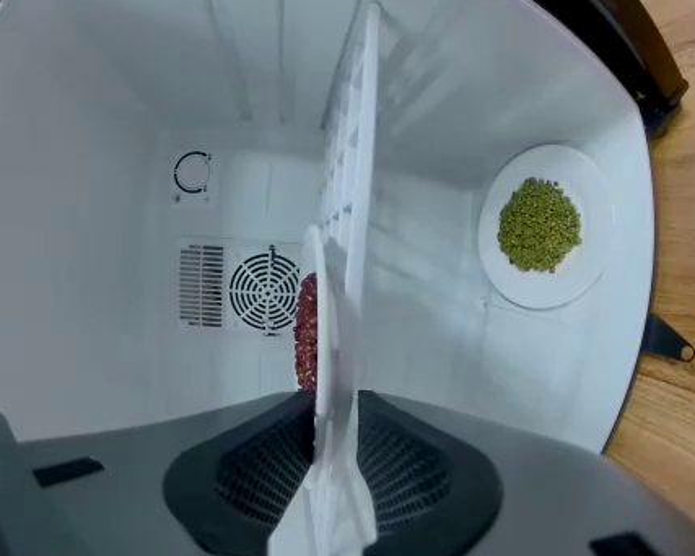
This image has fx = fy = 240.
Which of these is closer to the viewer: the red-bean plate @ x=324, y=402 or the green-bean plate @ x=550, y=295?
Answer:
the red-bean plate
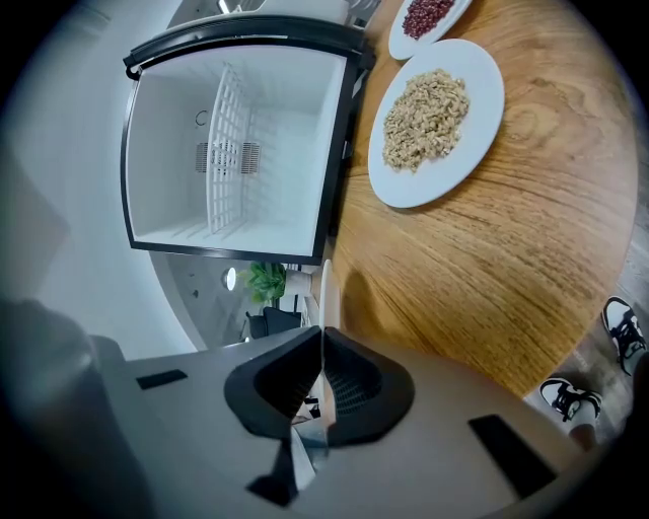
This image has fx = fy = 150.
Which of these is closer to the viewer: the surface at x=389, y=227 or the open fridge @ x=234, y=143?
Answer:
the surface at x=389, y=227
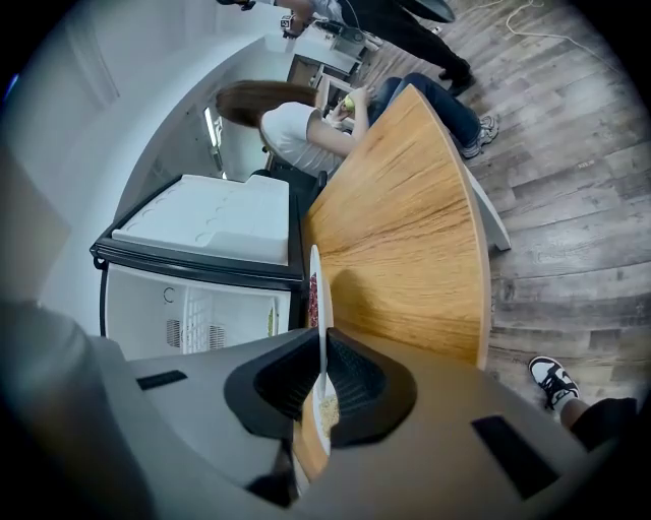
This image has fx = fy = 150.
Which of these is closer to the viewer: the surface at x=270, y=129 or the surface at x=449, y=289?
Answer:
the surface at x=449, y=289
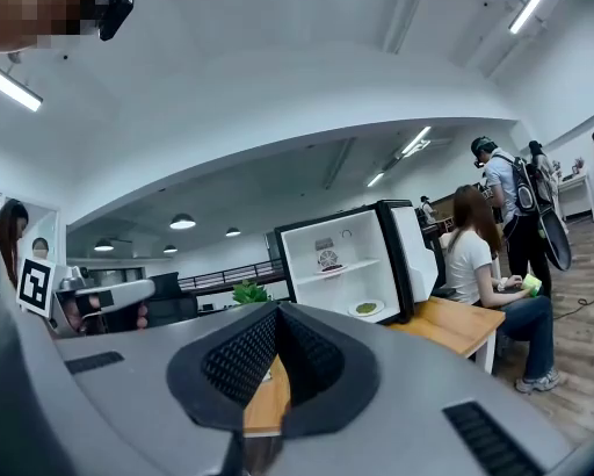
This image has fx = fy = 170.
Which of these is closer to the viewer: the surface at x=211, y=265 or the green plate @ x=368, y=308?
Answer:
the green plate @ x=368, y=308
